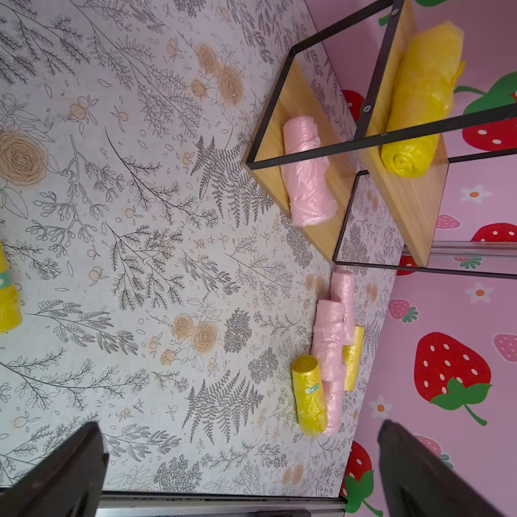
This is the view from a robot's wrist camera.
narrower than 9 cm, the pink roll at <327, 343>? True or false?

true

